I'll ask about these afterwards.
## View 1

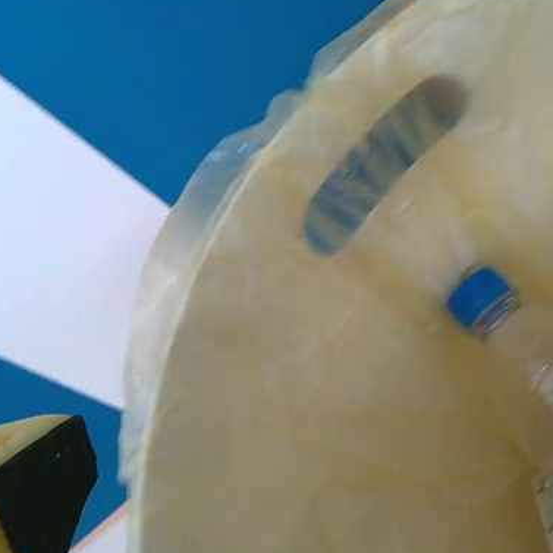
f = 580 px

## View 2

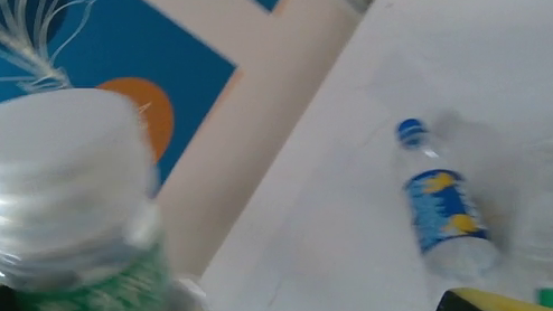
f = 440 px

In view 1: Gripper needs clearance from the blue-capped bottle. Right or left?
left
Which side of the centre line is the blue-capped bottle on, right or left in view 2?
right
